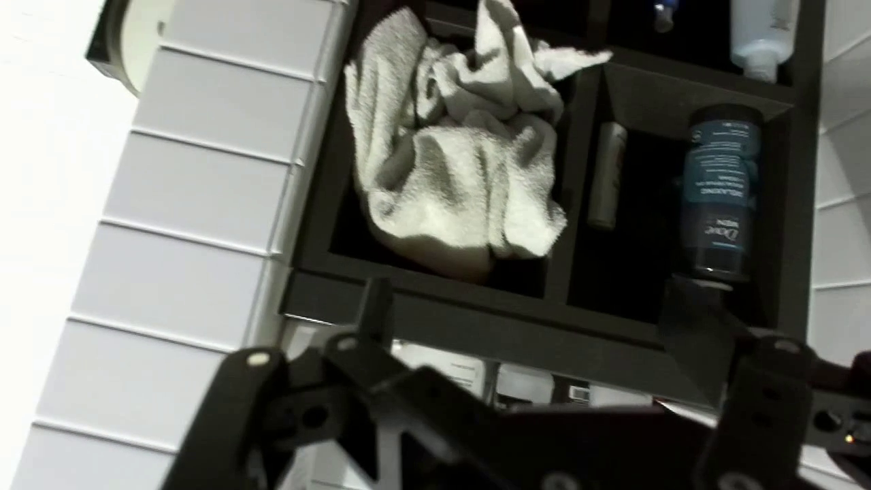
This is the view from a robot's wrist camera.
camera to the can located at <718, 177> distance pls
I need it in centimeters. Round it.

47 cm.

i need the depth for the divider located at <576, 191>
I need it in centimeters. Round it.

45 cm.

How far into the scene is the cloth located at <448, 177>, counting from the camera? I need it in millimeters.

418 mm.

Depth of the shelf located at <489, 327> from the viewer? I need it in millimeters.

413 mm.

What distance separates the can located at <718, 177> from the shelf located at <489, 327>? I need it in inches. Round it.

10 in.

